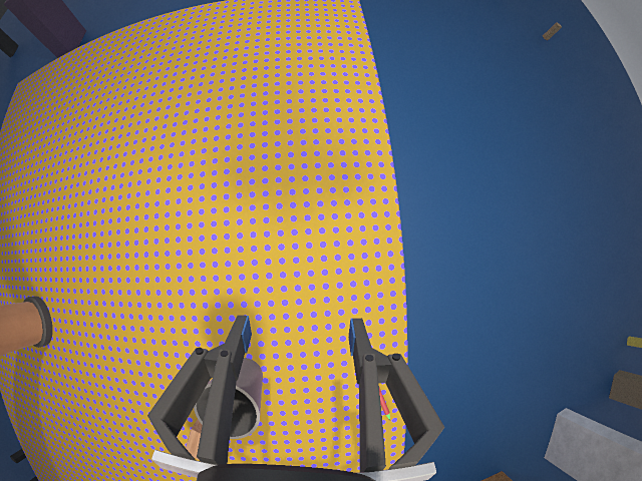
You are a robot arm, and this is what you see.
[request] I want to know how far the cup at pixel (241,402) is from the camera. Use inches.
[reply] The z-distance from the camera to the cup at pixel (241,402) is 11 in.
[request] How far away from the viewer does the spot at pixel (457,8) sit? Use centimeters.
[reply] In this image, the depth of the spot at pixel (457,8) is roughly 114 cm.
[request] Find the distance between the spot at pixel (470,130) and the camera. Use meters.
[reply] The camera is separated from the spot at pixel (470,130) by 1.04 m.
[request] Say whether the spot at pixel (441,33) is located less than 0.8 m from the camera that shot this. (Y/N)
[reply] N.
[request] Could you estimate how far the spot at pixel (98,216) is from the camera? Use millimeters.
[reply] The camera is separated from the spot at pixel (98,216) by 313 mm.
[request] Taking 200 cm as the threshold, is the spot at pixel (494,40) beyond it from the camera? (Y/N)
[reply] N.
